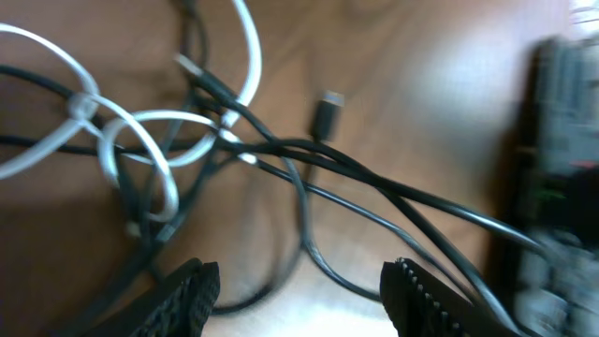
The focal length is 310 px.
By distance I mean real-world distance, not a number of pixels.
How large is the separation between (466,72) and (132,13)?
295 millimetres

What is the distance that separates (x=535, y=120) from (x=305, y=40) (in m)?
0.234

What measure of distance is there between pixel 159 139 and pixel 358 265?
0.150 m

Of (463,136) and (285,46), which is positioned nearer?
(285,46)

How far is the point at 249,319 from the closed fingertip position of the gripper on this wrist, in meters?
0.096

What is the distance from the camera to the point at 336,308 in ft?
0.621

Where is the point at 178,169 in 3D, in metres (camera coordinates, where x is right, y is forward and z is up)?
(-0.074, 0.182, -0.001)

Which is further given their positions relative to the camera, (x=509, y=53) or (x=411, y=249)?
(x=509, y=53)

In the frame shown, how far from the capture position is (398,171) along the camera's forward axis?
0.237 metres

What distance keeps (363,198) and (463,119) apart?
13.9 cm

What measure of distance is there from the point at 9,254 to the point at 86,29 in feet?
0.444

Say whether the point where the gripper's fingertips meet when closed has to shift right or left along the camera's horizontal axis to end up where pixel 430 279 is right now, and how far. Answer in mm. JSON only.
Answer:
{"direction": "right", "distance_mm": 34}

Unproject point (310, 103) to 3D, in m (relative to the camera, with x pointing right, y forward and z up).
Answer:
(0.006, 0.228, 0.049)

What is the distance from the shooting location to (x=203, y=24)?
217 mm

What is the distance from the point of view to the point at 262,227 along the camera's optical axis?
18.9cm

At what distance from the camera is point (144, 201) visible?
0.170 meters

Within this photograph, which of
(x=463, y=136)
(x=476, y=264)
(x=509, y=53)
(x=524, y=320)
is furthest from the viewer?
(x=509, y=53)

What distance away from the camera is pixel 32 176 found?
156 millimetres

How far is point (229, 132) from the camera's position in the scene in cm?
19.7

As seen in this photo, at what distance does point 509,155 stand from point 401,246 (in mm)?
159

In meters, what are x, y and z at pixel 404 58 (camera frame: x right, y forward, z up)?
(0.094, 0.277, 0.101)

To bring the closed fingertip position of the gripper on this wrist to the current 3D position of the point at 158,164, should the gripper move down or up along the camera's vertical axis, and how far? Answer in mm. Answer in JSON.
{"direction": "up", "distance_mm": 36}

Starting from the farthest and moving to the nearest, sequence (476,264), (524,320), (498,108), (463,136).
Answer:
(498,108) > (463,136) > (476,264) > (524,320)

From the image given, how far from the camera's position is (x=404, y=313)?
0.090 metres

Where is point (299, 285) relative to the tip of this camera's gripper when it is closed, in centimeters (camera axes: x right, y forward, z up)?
(0.0, 9.1, -3.8)

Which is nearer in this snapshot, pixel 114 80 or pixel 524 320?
pixel 114 80

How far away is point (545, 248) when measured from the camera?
0.227 metres
